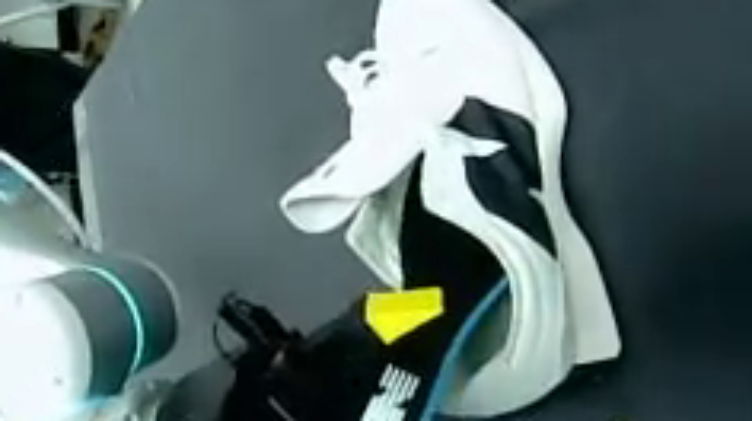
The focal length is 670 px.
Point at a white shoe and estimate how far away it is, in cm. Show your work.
Location: (450, 94)
Edges: (355, 62), (597, 358)
Apparent size = sqrt((597 - 355)**2 + (358 - 62)**2) = 382 px
True size ~ 23.7 cm
Depth = focal length * true size / apparent size = 670 * 23.7 / 382 = 41.6 cm
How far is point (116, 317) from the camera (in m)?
0.41
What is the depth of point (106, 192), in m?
1.06
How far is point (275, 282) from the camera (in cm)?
66.3
